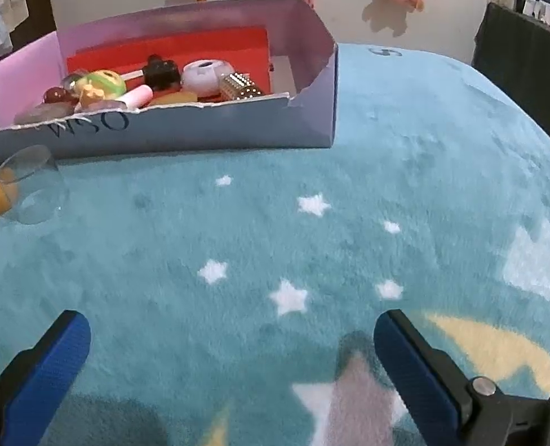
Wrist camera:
Which one is deeper in the image, the point at 105,230 or the point at 345,312?
the point at 105,230
the depth at the point at 259,268?
roughly 5.9 in
how far away is the point at 291,409 from the camera in this shot
roughly 4.1 in
